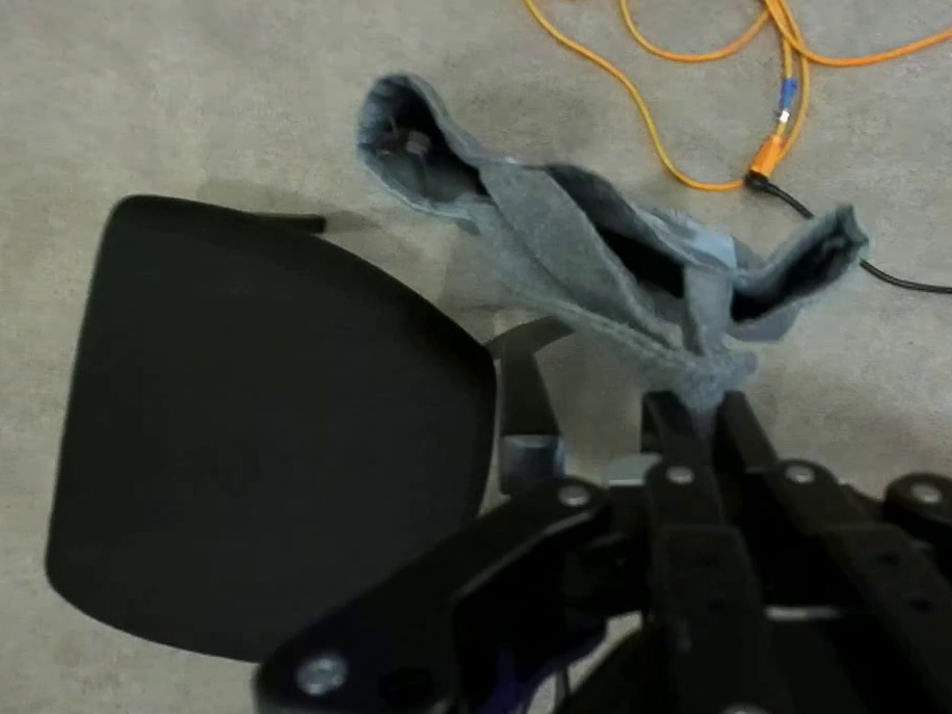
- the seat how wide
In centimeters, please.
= 41.7
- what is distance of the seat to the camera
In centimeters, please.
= 75.5
